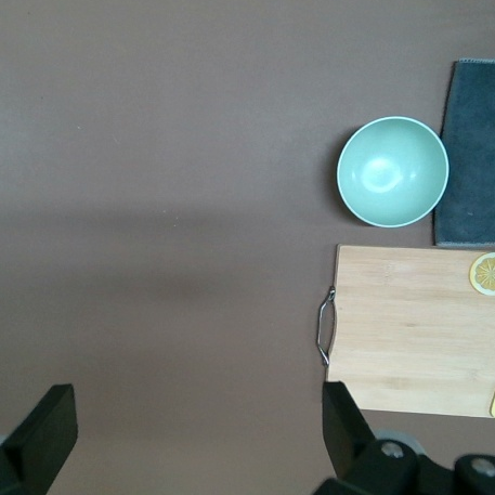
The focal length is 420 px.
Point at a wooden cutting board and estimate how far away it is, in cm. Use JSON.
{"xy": [421, 342], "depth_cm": 57.5}
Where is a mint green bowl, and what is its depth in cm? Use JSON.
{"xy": [392, 172], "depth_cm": 54.6}
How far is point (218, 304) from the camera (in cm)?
59.6
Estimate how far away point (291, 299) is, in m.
0.59
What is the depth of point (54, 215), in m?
0.59
